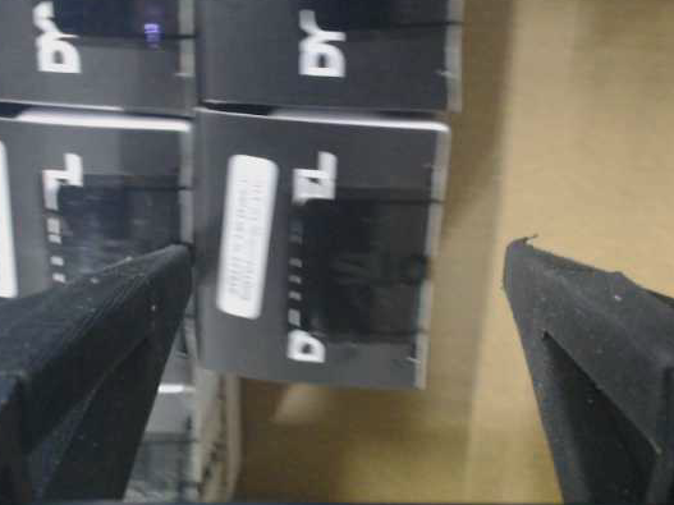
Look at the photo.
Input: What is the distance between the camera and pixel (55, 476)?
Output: 11.7 centimetres
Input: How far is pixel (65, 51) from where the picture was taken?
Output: 15.3 centimetres
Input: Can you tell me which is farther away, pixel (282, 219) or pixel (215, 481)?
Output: pixel (215, 481)
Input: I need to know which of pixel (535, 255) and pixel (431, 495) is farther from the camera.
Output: pixel (431, 495)
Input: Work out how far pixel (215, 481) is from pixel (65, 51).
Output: 11.6 centimetres
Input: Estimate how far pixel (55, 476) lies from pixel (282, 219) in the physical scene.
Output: 6.6 centimetres
